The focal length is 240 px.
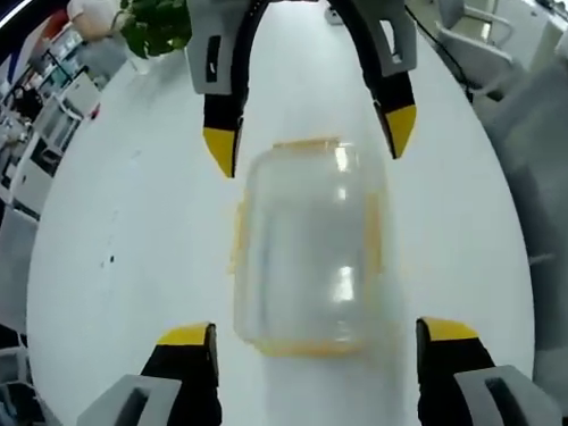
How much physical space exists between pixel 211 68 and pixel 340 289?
0.21 meters

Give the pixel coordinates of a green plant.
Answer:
[156,13]

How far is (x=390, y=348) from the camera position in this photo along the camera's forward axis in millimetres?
187

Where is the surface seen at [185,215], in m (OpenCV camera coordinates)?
(-0.133, 0.003, 0.307)

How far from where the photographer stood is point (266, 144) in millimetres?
321

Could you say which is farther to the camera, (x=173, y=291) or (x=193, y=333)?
(x=173, y=291)

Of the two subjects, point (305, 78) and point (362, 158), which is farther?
point (305, 78)

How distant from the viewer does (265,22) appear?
54.0 cm

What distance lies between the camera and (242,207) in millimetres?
288

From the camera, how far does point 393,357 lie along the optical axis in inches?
7.20

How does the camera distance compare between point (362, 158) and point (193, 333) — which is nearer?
point (193, 333)

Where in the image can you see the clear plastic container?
(303, 245)

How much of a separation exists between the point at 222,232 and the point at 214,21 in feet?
0.75

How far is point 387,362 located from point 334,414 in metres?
0.08

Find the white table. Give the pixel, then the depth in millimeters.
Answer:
(116, 234), 333 millimeters

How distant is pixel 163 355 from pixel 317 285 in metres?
0.18

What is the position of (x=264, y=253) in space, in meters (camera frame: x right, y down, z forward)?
(-0.022, 0.044, 0.258)

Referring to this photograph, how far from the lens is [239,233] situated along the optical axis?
0.28 meters

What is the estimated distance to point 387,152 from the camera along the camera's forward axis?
10.66 inches

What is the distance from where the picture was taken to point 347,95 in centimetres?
32.7
